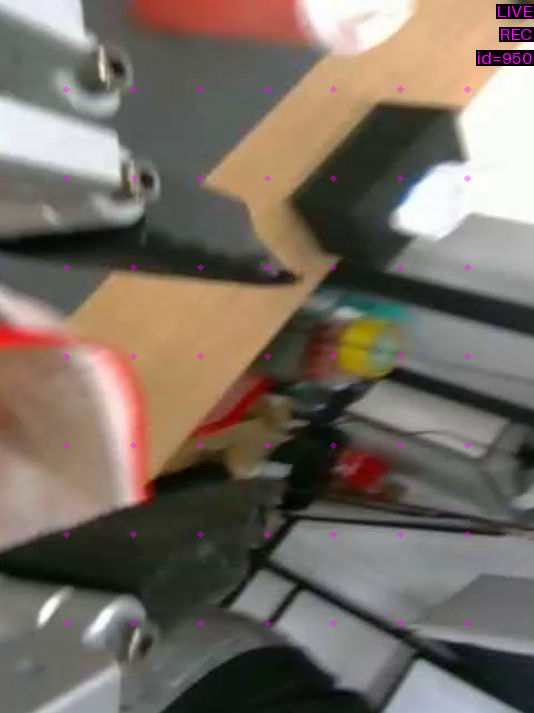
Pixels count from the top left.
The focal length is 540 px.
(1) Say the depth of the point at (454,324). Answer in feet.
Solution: 3.6 feet
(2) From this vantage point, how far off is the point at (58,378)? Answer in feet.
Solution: 1.0 feet
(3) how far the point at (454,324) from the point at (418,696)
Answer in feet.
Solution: 6.2 feet
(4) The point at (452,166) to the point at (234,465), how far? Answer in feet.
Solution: 5.1 feet
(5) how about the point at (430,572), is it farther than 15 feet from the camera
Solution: nope
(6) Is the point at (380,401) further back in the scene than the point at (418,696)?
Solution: nope
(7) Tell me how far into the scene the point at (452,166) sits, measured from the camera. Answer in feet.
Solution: 2.4 feet
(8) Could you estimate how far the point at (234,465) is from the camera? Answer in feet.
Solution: 6.9 feet
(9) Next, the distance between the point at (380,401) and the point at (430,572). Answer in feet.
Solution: 3.9 feet
